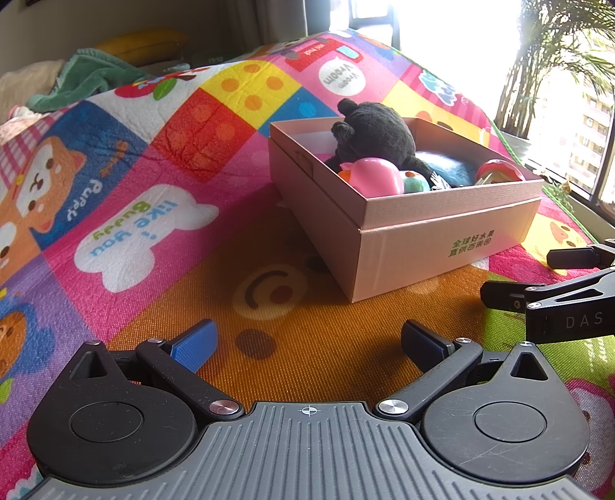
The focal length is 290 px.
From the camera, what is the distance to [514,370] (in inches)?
2.64

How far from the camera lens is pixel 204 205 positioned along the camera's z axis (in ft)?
0.91

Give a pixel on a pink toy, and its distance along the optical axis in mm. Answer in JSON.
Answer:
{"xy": [371, 175], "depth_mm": 189}

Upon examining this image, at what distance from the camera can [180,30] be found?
67.1 cm

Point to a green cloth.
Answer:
(88, 80)

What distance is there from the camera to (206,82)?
1.023 ft

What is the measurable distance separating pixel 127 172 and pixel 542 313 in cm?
41.0

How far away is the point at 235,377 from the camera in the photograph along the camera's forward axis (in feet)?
0.44

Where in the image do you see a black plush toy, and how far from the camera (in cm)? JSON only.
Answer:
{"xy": [374, 132], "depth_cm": 22.1}

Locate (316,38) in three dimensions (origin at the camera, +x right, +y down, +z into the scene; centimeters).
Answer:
(1.5, -39.9, 42.0)

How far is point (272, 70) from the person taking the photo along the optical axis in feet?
1.11

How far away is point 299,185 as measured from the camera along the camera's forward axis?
220 millimetres

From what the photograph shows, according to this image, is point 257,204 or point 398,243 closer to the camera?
point 398,243

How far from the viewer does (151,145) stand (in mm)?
302

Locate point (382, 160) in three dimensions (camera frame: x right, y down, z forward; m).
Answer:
(0.053, -0.068, 0.196)

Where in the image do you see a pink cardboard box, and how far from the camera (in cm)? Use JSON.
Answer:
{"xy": [442, 246], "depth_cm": 17.1}

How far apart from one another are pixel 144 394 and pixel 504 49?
2.48m

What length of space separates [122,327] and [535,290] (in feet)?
0.82

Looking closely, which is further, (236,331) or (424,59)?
(424,59)

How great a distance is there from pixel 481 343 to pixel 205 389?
154 millimetres

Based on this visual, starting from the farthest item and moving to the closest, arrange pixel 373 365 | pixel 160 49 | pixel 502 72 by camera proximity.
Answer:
1. pixel 502 72
2. pixel 160 49
3. pixel 373 365
